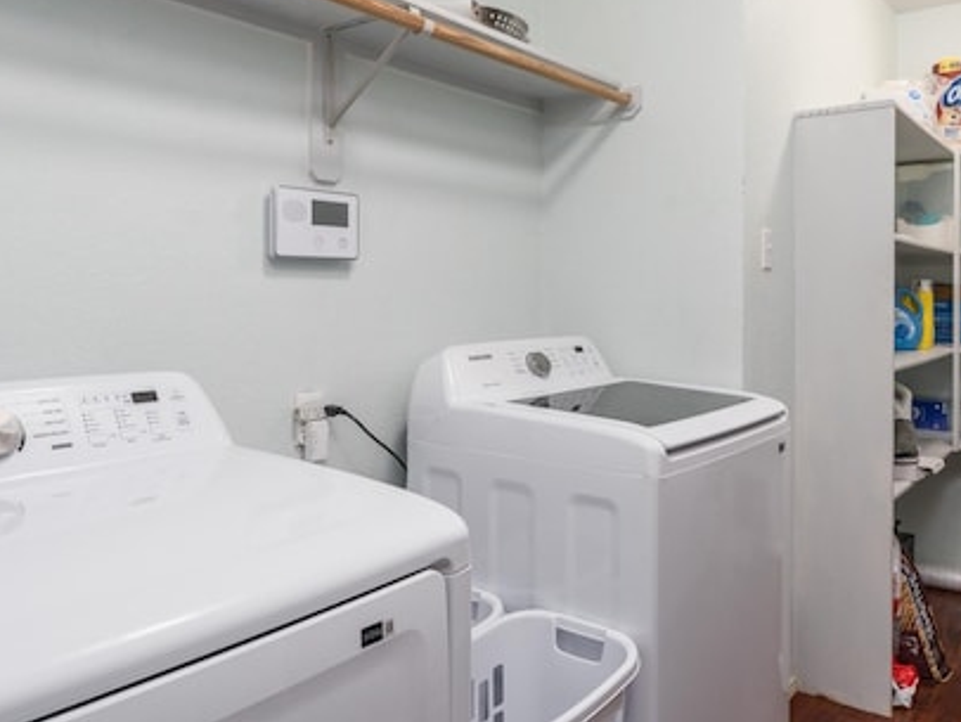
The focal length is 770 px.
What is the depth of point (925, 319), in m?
2.760
